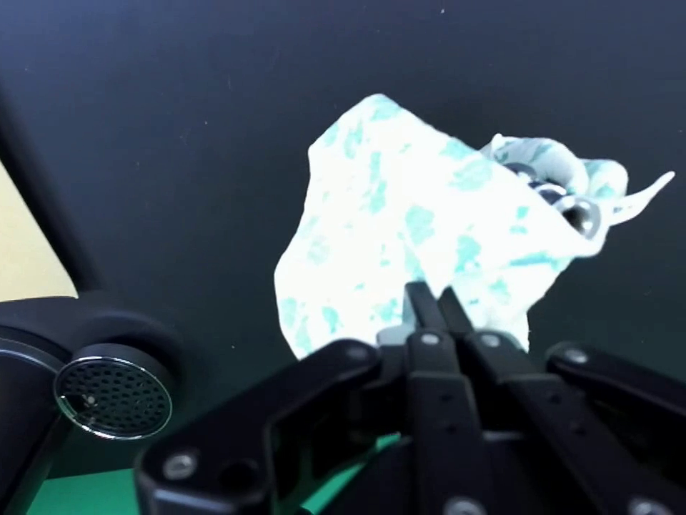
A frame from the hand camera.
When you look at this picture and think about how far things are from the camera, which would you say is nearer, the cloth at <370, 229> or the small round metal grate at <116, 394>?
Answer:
the cloth
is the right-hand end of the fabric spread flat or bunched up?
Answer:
It's bunched up and folded over on itself.
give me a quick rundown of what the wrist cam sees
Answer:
A white cloth with pale green patches lies on a dark surface, with some shiny rounded metal showing in its folds on the right. The black gripper reaches in from the bottom and overlaps the near edge of the cloth. At lower left there's a round perforated metal disc, with a cream patch above it and some green along the bottom.
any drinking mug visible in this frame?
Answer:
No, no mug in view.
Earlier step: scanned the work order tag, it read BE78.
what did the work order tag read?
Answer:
BE78
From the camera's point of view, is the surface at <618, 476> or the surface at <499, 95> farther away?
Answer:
the surface at <499, 95>
